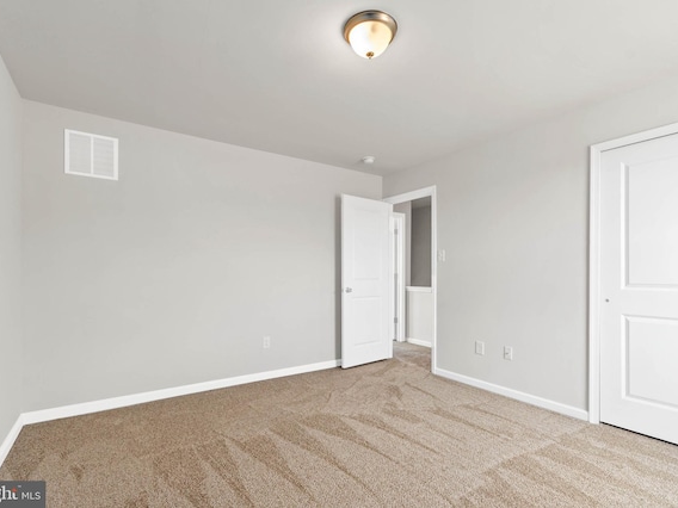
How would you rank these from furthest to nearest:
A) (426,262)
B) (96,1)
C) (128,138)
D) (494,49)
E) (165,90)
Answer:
1. (426,262)
2. (128,138)
3. (165,90)
4. (494,49)
5. (96,1)

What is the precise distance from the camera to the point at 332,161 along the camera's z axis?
4.40 metres

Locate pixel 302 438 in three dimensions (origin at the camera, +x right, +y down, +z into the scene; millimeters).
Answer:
(-245, 1255, 2573)

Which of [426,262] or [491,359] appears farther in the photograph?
[426,262]

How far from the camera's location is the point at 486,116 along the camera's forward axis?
10.2 feet

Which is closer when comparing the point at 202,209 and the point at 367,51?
the point at 367,51

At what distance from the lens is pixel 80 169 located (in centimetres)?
311

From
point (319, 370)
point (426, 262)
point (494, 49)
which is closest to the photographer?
point (494, 49)

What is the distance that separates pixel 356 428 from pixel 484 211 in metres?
2.34

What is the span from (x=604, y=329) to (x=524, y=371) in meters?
0.77

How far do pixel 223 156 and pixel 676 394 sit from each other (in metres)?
4.11

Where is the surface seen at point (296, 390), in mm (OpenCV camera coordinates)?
(-401, 1305, 3611)

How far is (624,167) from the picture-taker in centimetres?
271

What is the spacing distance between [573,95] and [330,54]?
184 cm

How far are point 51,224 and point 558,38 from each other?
3709mm

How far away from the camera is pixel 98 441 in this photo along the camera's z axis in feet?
8.35

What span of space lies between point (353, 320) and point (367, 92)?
264cm

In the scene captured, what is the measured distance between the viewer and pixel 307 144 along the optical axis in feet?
12.5

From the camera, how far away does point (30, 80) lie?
2.59 m

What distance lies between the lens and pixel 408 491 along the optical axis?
76.6 inches

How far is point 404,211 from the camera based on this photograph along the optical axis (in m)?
6.37

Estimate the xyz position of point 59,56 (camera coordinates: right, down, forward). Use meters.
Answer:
(-1.68, -1.19, 2.30)

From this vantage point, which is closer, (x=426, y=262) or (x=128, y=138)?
(x=128, y=138)
